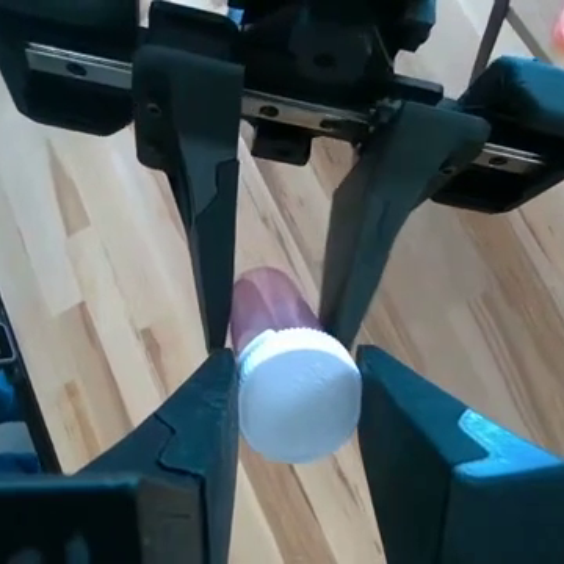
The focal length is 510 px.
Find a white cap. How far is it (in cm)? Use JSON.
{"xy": [298, 384], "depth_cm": 10.0}
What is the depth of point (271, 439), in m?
0.103
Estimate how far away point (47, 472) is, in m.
0.516
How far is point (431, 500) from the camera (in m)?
0.065
